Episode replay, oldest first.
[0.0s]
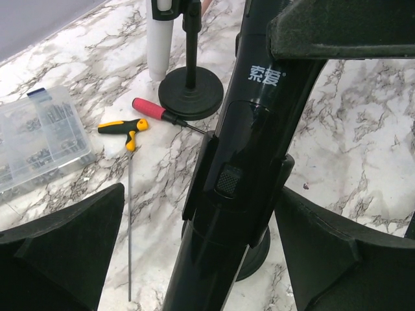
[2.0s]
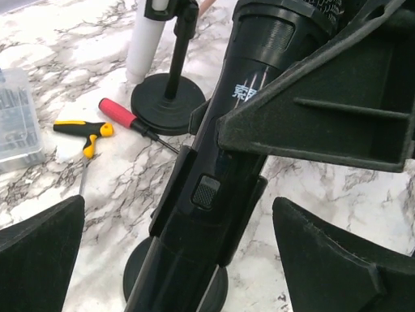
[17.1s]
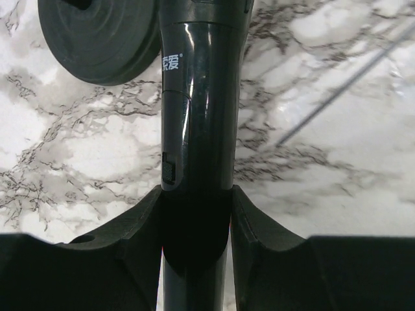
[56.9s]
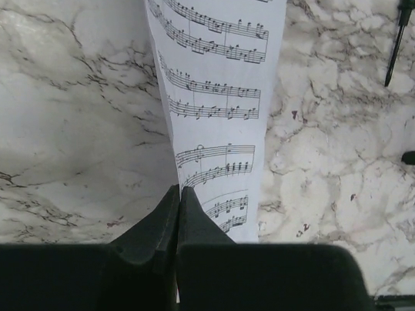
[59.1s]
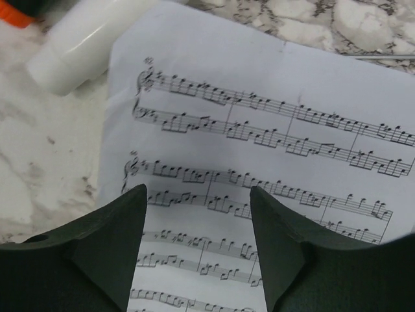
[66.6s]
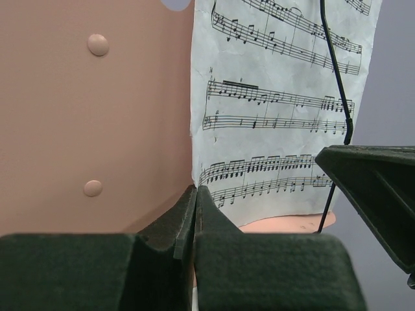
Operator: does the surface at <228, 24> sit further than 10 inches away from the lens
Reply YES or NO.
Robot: NO
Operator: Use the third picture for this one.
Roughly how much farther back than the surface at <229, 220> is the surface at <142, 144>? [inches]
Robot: 2.6 inches
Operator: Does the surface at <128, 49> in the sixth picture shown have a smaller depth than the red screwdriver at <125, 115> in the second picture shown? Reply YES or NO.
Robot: YES
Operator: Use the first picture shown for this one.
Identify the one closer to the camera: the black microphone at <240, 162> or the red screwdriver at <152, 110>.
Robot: The black microphone
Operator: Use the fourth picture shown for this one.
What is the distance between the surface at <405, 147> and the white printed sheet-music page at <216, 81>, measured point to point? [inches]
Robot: 12.2 inches
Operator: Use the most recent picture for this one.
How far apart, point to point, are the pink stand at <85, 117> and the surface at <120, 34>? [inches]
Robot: 1.5 inches
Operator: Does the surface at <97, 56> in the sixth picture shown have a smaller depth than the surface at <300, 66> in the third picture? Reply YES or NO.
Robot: YES
